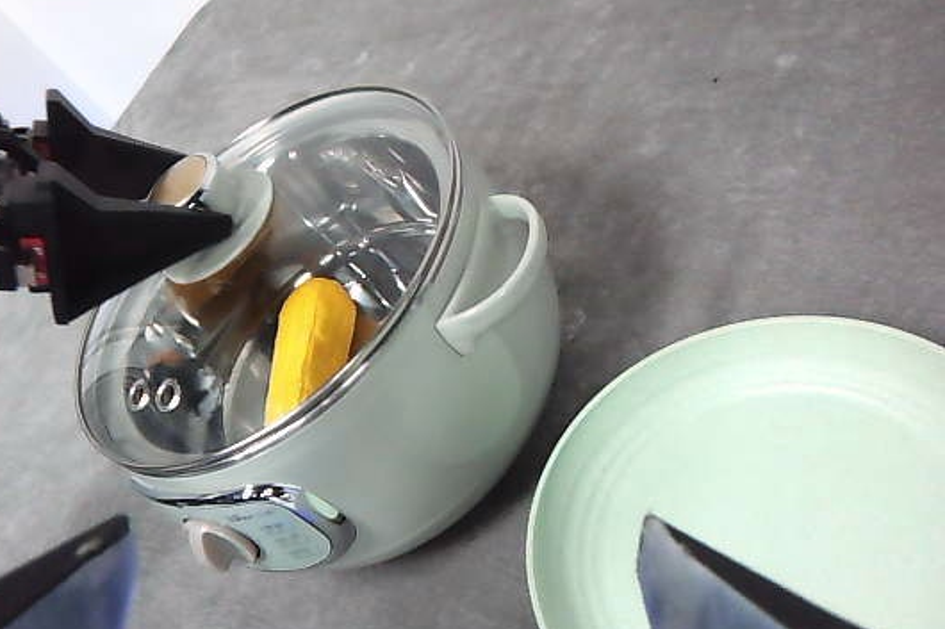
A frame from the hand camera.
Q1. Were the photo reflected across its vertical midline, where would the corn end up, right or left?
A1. Right

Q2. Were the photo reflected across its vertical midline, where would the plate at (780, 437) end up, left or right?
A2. Left

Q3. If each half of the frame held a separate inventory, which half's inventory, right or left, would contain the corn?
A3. Left

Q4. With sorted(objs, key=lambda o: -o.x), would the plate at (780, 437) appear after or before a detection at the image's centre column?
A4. Before

